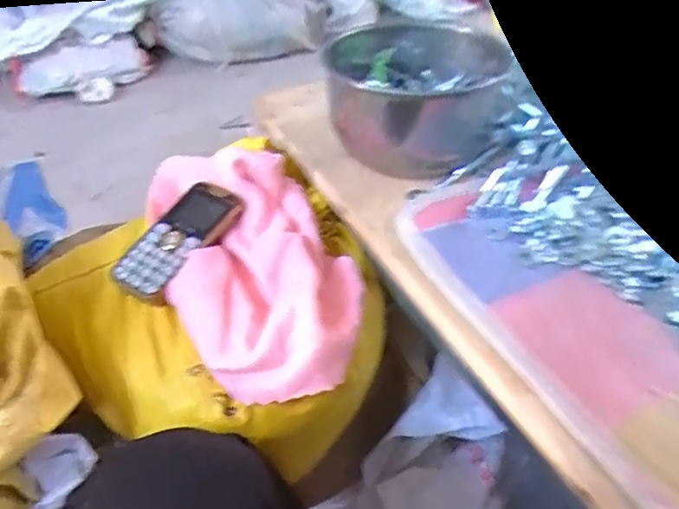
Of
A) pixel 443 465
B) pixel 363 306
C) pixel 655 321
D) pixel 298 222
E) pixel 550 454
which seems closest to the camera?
pixel 550 454

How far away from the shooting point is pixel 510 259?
1.361 feet

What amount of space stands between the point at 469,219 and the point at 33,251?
45.4 cm

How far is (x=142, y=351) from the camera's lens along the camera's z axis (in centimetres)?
47.2

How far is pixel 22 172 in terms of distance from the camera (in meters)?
0.688

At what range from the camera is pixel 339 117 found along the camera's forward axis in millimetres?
535

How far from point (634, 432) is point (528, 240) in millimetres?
164

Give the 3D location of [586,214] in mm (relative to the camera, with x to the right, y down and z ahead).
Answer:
(192, -31, 433)

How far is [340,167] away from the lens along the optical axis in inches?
20.82

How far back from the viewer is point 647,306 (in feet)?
1.236

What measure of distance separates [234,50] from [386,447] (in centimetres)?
195.9

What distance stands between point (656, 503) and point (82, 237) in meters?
0.564

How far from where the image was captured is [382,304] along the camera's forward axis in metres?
0.533

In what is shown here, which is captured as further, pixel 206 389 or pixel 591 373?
pixel 206 389

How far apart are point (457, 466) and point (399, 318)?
0.162 metres

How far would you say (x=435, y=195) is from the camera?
0.472 m

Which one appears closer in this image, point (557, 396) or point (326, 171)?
point (557, 396)

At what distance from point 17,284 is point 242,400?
18.5 centimetres

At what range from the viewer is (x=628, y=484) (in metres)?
0.289

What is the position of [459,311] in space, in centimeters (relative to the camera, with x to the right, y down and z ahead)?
(8.2, 3.9, 38.0)

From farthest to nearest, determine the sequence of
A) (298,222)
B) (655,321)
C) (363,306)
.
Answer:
(298,222), (363,306), (655,321)

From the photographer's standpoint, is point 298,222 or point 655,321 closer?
point 655,321

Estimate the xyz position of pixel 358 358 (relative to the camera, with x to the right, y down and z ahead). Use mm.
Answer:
(16, 88, 467)
